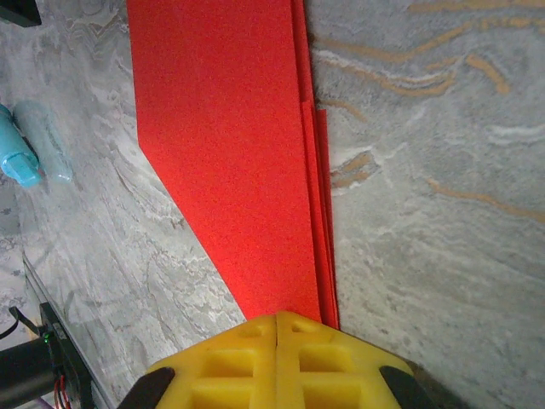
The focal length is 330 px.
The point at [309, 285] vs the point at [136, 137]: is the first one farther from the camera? No
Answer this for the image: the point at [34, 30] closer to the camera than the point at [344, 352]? No
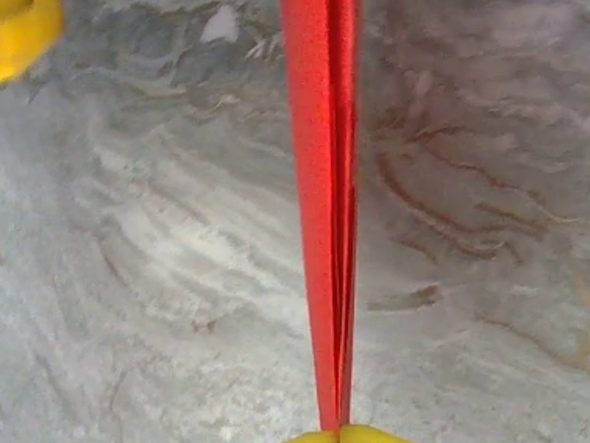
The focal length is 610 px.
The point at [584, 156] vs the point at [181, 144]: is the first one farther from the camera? No
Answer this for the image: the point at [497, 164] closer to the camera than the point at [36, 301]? Yes
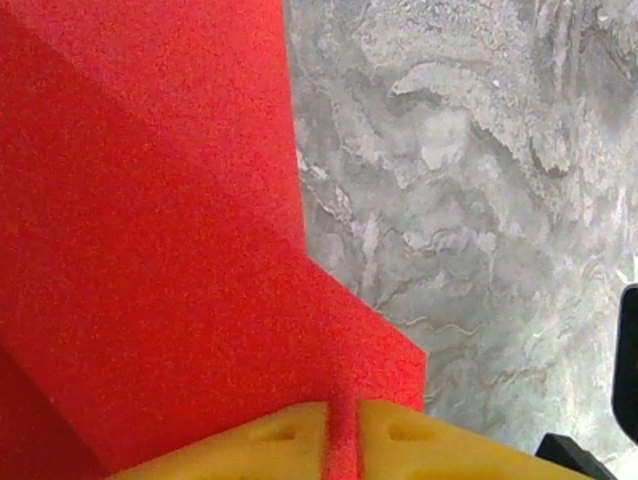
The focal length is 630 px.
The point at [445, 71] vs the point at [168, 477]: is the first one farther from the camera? Yes
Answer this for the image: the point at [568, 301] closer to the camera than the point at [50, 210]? No
